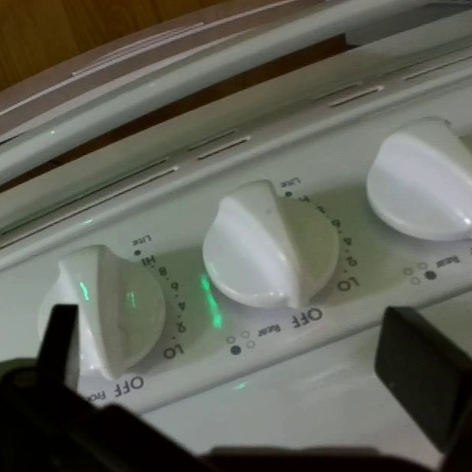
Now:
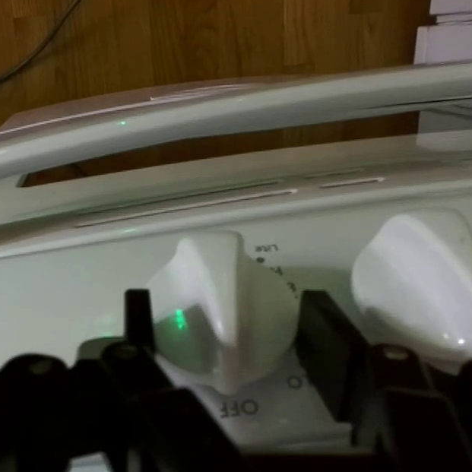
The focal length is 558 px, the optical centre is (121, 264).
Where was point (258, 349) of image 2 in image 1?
[132, 337]
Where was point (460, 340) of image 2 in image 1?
[281, 294]
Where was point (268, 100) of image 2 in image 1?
[125, 103]
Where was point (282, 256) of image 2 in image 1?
[154, 245]
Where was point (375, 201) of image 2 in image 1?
[236, 167]
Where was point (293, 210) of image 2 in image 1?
[169, 193]
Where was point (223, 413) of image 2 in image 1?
[118, 393]
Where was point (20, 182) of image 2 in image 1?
out of view
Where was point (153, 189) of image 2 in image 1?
[64, 191]
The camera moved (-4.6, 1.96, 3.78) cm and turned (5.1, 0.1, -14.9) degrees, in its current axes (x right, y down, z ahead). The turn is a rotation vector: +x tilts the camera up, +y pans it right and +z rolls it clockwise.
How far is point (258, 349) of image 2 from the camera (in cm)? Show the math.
In image 1: (132, 337)
Lens distortion: small
Corrected for the turn = (132, 337) rotated by (-5.1, -0.1, 14.9) degrees = (105, 388)
Parallax in x = 105 - 258 = -153 px
Pixels from centre = 105 - 121 = -16 px
Depth = (focal length * move right - pixels from centre * move ahead) / parallax = (558 * (-4.6) - (-16) * 3.78) / (-153) = (-2566.8 - (-60.48)) / (-153) = -2506.32 / (-153) = 16.4 cm
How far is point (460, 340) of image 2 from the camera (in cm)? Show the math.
In image 1: (281, 294)
Lens distortion: small
Corrected for the turn = (281, 294) rotated by (-5.1, -0.1, 14.9) degrees = (262, 384)
Parallax in x = 262 - 460 = -198 px
Pixels from centre = 262 - 121 = 141 px
Depth = (focal length * move right - pixels from centre * move ahead) / parallax = (558 * (-4.6) - 141 * 3.78) / (-198) = (-2566.8 - 532.98) / (-198) = -3099.78 / (-198) = 15.7 cm
